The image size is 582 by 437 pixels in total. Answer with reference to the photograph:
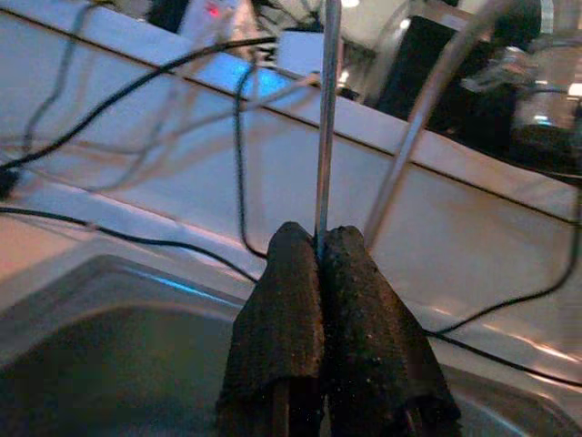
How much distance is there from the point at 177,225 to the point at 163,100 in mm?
143

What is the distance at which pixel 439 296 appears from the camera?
0.464m

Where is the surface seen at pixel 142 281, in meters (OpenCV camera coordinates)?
(-0.146, 0.068, 0.365)

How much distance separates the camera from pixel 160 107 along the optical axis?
39.3 centimetres

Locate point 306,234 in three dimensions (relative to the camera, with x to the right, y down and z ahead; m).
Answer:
(0.005, 0.005, 0.093)

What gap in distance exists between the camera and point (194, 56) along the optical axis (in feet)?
1.174

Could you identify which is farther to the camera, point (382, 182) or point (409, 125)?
point (382, 182)

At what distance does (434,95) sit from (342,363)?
0.336 metres

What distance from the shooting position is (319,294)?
0.071 metres

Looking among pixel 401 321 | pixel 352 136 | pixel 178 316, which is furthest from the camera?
pixel 352 136

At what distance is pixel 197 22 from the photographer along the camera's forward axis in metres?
0.434

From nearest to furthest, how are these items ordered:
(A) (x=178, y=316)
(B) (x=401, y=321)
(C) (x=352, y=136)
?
(B) (x=401, y=321), (A) (x=178, y=316), (C) (x=352, y=136)

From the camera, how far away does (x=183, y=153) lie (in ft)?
1.351

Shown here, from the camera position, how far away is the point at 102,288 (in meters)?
0.333

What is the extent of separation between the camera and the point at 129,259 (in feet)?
1.292

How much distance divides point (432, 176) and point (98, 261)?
375mm

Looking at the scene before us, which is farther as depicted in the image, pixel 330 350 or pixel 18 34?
pixel 18 34

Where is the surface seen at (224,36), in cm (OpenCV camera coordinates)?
(-6.8, -18.6, 38.5)

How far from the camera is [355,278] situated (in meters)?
0.073

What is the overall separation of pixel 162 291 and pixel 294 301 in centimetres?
33.0

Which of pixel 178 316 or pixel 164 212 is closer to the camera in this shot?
pixel 178 316

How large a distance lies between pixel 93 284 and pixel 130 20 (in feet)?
0.877

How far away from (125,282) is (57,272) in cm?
5.8
